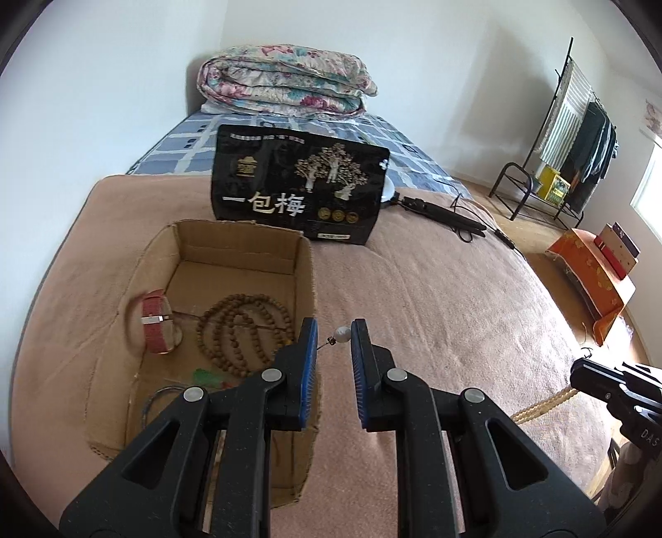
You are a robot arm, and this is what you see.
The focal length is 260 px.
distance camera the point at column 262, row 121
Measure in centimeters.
Its depth is about 81.6 cm.

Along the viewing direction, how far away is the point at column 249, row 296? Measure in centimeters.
The camera is 26.3 cm from the point at column 249, row 296.

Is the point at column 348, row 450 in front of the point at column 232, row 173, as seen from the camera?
Yes.

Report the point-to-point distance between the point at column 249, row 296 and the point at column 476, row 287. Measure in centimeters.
Just about 35.7 cm.

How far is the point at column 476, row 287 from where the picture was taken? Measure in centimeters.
The depth is 38.3 cm.

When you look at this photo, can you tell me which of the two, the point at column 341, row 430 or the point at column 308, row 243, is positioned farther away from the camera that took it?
That's the point at column 308, row 243.

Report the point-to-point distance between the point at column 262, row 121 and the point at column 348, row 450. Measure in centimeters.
Estimated: 96.7 cm.

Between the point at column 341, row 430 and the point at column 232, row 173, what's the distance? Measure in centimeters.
Somewhere around 31.9 cm.

